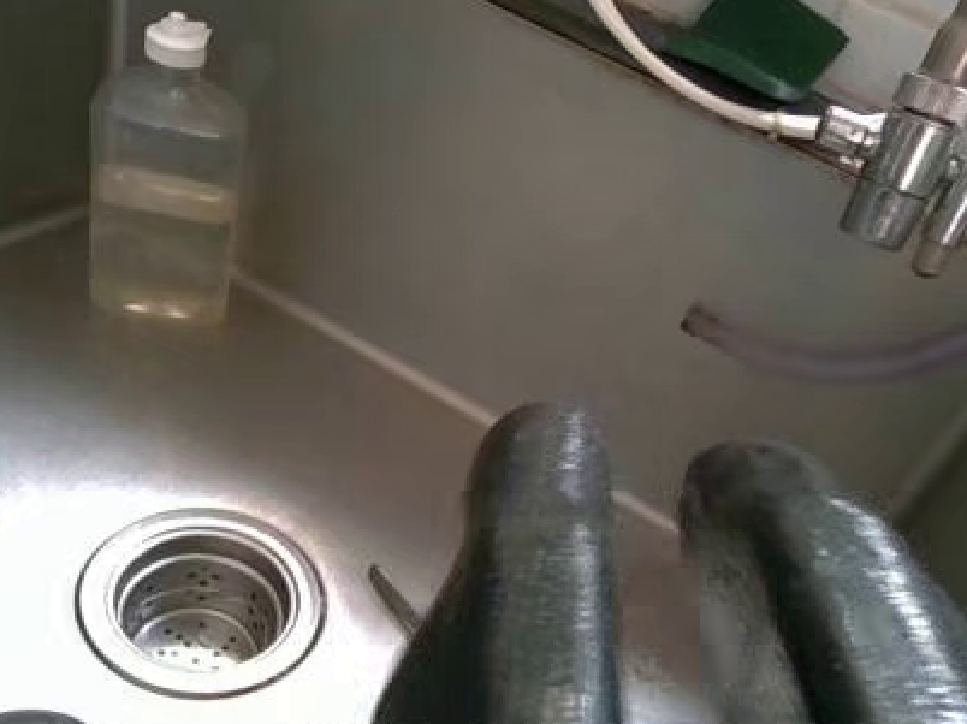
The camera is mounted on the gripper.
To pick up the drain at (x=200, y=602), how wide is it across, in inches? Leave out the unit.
4.2
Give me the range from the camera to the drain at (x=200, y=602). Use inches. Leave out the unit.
18.3
